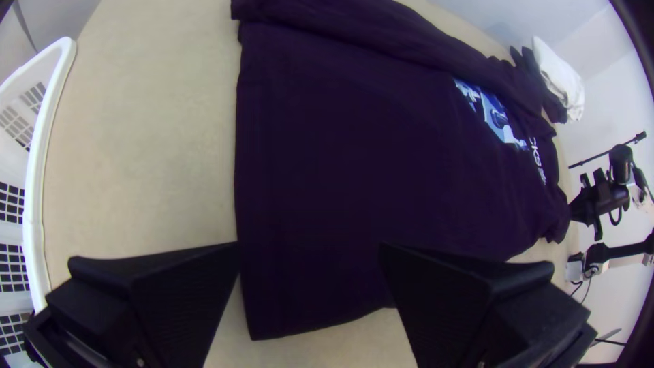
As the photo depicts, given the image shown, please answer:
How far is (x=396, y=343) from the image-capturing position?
152 mm

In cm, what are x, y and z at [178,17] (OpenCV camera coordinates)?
(-13.9, -18.0, 16.9)

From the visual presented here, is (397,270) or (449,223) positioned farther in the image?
(449,223)

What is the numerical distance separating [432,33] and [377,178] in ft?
0.726

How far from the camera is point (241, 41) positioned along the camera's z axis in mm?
173

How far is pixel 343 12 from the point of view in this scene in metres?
0.193

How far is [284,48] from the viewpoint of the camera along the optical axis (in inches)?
7.02

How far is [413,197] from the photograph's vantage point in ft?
0.593

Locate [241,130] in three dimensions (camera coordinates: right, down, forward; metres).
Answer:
(-0.048, -0.041, 0.157)

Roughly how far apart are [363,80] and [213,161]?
0.479ft

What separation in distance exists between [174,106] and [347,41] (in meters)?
0.172

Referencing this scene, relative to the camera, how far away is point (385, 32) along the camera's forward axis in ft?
0.674

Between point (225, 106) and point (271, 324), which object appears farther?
point (225, 106)

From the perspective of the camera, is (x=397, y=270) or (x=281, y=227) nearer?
(x=397, y=270)

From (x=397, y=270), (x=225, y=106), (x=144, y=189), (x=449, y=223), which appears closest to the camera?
(x=397, y=270)

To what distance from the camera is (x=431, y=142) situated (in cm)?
19.9

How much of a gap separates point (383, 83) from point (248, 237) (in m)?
0.178

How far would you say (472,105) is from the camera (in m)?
0.240

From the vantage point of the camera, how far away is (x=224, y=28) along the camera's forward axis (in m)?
0.178

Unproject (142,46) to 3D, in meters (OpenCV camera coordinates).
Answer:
(-0.162, -0.137, 0.152)

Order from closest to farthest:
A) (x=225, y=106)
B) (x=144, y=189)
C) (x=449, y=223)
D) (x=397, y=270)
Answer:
(x=397, y=270) < (x=144, y=189) < (x=225, y=106) < (x=449, y=223)

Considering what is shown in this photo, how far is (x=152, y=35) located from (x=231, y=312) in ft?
0.845

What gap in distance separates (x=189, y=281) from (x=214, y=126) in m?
0.123
